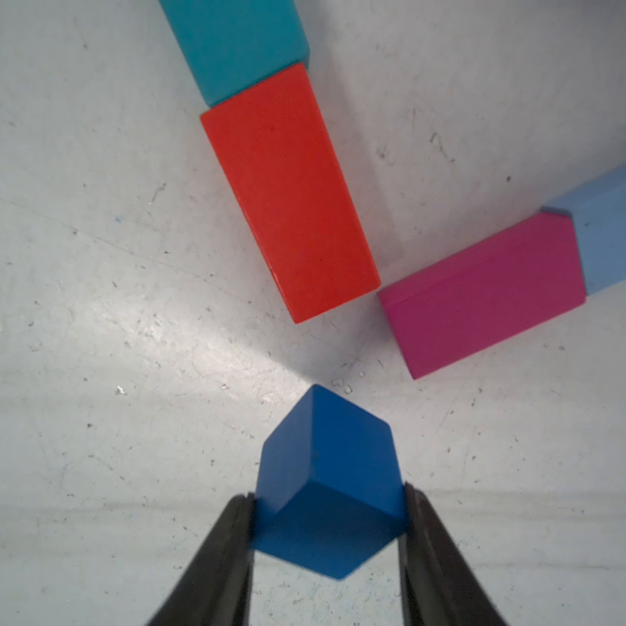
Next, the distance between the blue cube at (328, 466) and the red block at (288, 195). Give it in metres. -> ~0.067 metres
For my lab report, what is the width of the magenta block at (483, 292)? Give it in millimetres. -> ~31 millimetres
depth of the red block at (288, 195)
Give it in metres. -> ~0.098 metres
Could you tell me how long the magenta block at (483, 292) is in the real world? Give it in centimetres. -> ~6.1 centimetres
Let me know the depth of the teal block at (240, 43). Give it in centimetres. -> ~8.7 centimetres
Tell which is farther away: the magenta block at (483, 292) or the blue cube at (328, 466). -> the magenta block
